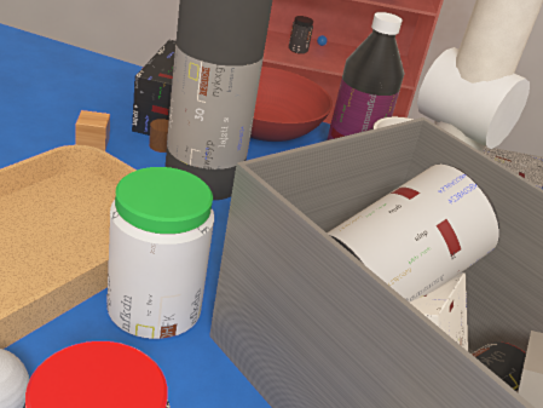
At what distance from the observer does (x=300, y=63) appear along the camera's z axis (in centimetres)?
227.3

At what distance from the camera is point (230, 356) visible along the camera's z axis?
0.557m

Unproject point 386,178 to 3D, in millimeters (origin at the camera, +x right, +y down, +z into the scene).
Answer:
(101, -22, 608)

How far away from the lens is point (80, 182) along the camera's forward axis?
0.728 meters

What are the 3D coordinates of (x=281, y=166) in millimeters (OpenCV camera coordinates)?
(7, -27, 510)

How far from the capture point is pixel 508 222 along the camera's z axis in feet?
1.810

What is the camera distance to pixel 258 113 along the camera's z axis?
0.930 meters

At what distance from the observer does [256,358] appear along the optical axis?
52.5 cm

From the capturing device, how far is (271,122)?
0.813 meters

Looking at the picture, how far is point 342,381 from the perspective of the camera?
447mm

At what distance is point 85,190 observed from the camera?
0.717 m
